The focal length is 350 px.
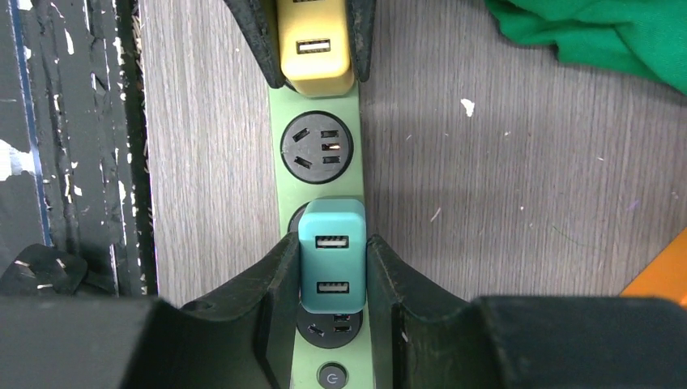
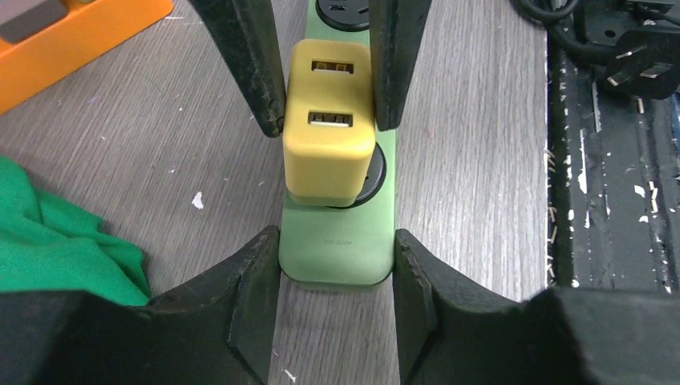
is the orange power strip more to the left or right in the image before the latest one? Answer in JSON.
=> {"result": "right"}
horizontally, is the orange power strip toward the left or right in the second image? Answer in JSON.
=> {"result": "left"}
